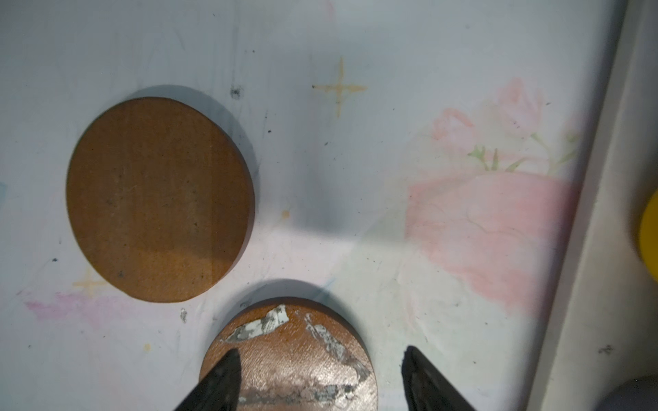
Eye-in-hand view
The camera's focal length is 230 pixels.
### For this image, determine the depth of the scratched brown disc at pixel (295, 359). Use centimeters. Roughly is fine. Write numbers in words.
Fourteen centimetres.

### Does the plain brown disc at pixel (160, 201) measure wider than 8 centimetres across? Reply YES or NO.
YES.

### Looking at this photo, what's the depth of the plain brown disc at pixel (160, 201) in centimeters? Roughly is fine. Write numbers in words.
Fourteen centimetres.

